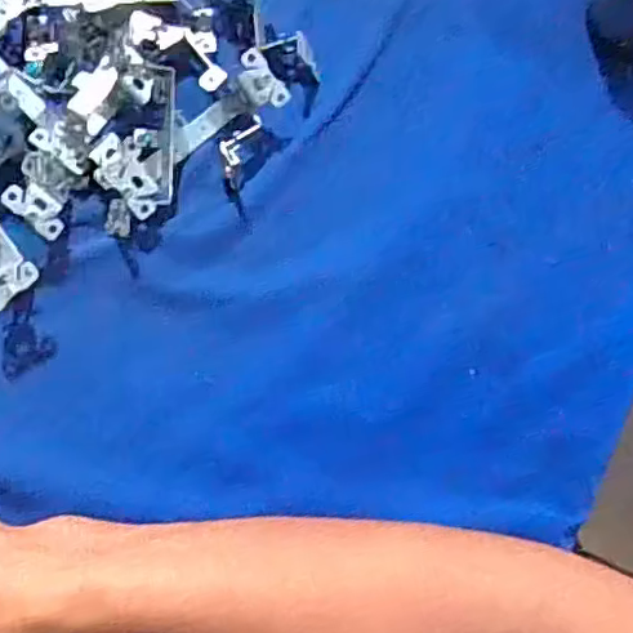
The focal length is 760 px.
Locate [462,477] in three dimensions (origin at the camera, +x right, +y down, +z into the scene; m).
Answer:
(0.077, 0.086, 0.405)

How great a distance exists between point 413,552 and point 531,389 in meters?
0.128

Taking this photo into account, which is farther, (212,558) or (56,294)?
(56,294)

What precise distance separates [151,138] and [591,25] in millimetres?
258

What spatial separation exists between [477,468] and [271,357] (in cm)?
12.6

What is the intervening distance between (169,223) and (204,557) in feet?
0.592

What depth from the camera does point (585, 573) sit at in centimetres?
31.2

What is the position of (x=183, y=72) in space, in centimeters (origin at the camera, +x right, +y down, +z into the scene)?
(-7.4, -13.6, 42.1)

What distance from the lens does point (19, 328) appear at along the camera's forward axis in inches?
15.60

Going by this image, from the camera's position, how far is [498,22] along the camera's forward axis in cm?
44.3

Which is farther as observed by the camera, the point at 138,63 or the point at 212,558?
the point at 138,63

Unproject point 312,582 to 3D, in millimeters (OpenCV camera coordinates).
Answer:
(-2, 110, 312)

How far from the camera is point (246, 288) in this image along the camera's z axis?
423 mm

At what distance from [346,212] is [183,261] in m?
0.095

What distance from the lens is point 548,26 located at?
43.9cm

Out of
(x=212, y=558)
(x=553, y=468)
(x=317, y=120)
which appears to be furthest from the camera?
(x=317, y=120)

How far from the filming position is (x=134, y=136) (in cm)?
40.9

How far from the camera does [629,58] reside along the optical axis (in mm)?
436

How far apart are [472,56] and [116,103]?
206 millimetres

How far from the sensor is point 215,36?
439 millimetres

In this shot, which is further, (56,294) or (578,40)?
(578,40)

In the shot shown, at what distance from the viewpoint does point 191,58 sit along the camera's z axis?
1.383 ft

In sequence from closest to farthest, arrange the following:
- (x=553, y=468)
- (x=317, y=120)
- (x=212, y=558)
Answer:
1. (x=212, y=558)
2. (x=553, y=468)
3. (x=317, y=120)
